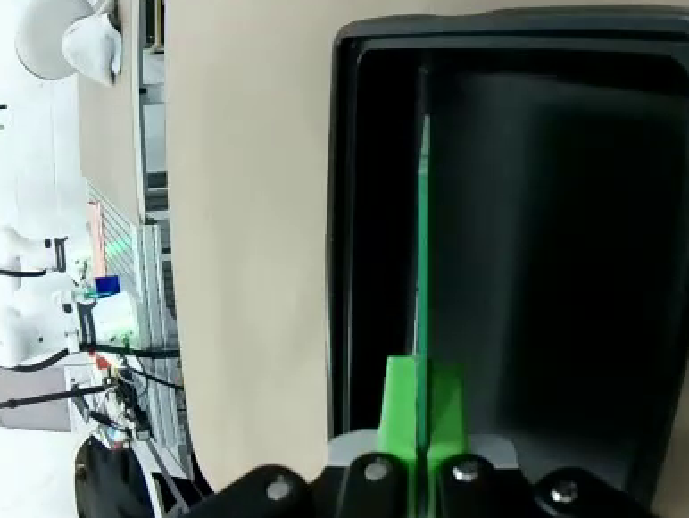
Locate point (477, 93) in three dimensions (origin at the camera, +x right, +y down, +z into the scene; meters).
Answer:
(0.042, -0.053, 0.196)

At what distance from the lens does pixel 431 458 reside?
0.380 ft

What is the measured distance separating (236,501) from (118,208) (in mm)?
1628

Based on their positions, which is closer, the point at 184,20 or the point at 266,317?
the point at 266,317

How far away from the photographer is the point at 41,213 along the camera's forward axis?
284.6 centimetres

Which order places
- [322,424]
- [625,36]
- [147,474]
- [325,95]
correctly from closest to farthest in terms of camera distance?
[625,36] < [325,95] < [322,424] < [147,474]

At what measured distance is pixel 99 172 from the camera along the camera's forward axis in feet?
6.159

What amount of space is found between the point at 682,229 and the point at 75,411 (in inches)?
114.94

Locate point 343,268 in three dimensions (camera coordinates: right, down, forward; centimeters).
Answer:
(0.0, 0.4, 22.6)

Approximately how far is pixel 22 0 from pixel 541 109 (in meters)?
3.136

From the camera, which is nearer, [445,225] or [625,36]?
[625,36]

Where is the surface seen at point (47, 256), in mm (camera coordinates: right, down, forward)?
(-1083, 2, 2158)

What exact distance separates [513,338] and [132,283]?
4.872 ft

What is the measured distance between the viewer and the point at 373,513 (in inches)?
3.84

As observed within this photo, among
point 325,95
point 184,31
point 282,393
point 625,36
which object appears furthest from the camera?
point 184,31

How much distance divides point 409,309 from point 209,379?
321 mm

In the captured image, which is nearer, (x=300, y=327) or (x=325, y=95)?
(x=325, y=95)

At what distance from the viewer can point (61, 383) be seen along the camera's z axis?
2.309 meters

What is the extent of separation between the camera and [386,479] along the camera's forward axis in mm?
107

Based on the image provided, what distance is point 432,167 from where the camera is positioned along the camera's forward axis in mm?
219

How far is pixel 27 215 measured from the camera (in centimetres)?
281.2

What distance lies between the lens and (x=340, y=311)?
0.231m

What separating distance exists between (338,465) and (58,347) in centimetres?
154.7
